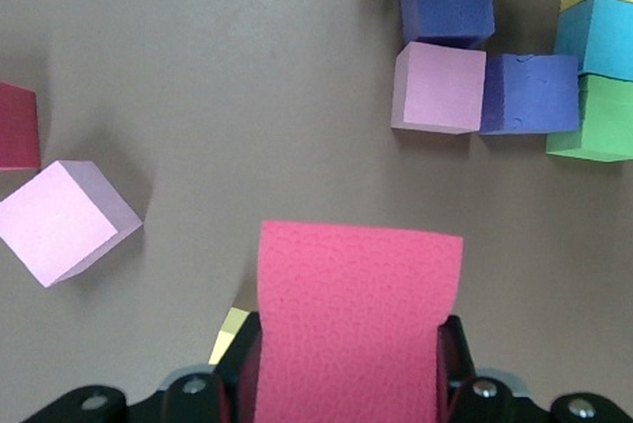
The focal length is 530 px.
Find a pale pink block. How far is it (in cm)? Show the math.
Location: (438, 79)
Endpoints: (435, 130), (442, 46)
Apparent span = √((442 - 435)² + (130 - 46)²) = 84 px
Actual span ≈ 6.2 cm
Distance from the camera = focal length × actual span / apparent span = 530 × 6.2 / 84 = 39.1 cm
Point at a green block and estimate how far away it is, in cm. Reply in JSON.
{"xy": [613, 133], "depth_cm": 41.5}
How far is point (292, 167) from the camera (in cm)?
43.6
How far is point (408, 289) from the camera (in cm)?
14.9
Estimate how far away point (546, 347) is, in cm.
46.8
